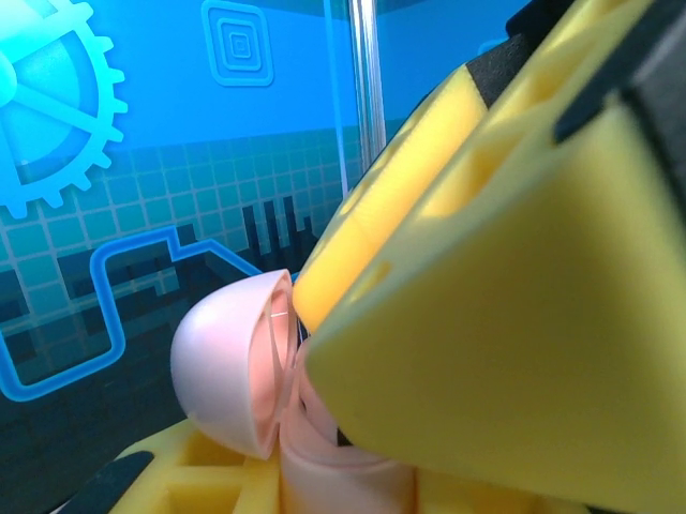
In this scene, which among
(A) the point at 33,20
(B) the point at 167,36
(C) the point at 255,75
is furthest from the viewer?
(C) the point at 255,75

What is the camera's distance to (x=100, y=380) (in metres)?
0.525

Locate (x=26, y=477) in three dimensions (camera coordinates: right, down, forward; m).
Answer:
(-0.362, 0.253, 0.474)

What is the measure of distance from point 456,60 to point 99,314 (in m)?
0.675

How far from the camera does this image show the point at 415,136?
0.087m

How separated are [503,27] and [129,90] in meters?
0.557

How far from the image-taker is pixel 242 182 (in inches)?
25.90

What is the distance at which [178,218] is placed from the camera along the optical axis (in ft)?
1.916

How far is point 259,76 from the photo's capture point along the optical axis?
65.7 centimetres

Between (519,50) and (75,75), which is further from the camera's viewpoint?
(75,75)

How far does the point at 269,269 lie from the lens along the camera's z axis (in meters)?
0.715

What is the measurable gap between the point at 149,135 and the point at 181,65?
0.108 m

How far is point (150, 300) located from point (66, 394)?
0.145 m

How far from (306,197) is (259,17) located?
29.6 centimetres

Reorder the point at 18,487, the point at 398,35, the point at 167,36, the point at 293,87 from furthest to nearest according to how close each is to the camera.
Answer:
the point at 398,35 → the point at 293,87 → the point at 167,36 → the point at 18,487

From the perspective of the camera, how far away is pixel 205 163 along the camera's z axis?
606 mm

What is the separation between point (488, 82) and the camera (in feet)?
0.286

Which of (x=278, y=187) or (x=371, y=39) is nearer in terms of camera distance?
(x=278, y=187)

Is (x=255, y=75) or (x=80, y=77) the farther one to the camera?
(x=255, y=75)

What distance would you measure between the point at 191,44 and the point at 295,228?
32.6 cm

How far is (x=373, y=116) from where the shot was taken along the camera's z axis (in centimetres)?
82.4

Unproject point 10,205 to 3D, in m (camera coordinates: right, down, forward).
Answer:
(-0.356, -0.055, 0.441)

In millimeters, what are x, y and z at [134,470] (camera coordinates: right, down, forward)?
(-37, 38, 73)
